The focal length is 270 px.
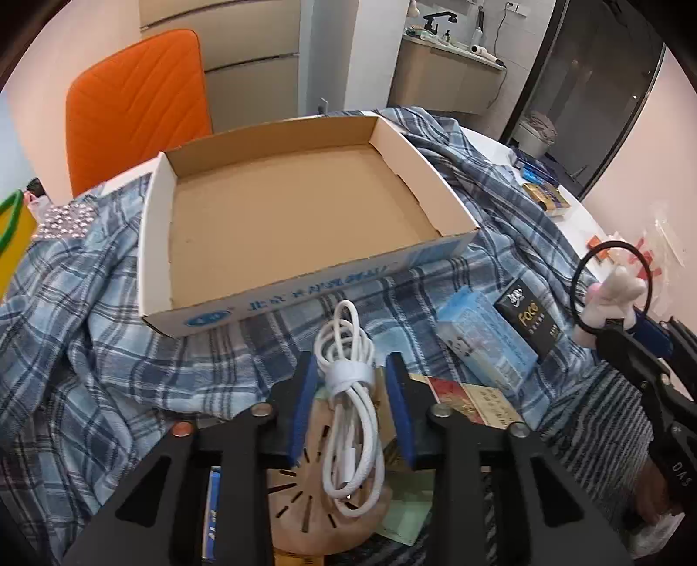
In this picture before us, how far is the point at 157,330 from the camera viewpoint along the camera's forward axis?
137 mm

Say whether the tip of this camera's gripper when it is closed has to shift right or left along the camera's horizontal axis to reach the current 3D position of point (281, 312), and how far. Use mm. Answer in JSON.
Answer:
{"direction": "left", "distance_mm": 42}

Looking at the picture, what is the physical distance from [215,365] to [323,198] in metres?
0.166

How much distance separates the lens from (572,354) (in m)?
0.171

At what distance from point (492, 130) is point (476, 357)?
2.036m

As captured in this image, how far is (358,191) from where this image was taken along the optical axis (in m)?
0.243

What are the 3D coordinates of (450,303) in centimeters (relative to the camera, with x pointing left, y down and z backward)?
(-7.1, 0.9, -17.4)

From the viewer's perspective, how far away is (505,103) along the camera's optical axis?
1.254 m

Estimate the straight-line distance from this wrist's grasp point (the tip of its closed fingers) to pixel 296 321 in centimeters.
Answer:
5.1

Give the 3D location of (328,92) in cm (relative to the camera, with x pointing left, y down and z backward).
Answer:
(9.3, -97.3, -104.9)

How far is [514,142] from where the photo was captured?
165.8cm

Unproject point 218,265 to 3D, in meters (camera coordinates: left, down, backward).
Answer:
(0.097, -0.019, -0.185)

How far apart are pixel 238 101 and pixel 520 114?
1.763 meters

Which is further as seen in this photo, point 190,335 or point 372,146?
point 372,146

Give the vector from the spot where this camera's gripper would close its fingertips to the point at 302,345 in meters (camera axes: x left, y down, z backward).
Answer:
(0.028, 0.000, -0.036)

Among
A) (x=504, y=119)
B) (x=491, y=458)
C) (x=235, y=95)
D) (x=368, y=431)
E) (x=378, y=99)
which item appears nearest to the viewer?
(x=491, y=458)

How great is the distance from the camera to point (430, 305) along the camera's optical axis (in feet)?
0.635

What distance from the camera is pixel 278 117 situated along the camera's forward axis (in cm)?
84.8

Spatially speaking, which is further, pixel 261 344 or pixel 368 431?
pixel 261 344

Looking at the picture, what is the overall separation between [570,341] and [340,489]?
0.756 ft

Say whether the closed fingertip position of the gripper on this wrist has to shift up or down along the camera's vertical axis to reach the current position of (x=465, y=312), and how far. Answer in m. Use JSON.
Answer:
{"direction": "up", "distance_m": 0.020}

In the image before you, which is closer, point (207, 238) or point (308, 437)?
point (308, 437)

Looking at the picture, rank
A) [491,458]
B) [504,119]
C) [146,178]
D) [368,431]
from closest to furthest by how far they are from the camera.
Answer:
1. [491,458]
2. [368,431]
3. [146,178]
4. [504,119]

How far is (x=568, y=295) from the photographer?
0.207 m

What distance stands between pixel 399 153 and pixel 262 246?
0.552 feet

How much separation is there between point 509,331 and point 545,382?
6.7 centimetres

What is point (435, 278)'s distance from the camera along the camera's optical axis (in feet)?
0.645
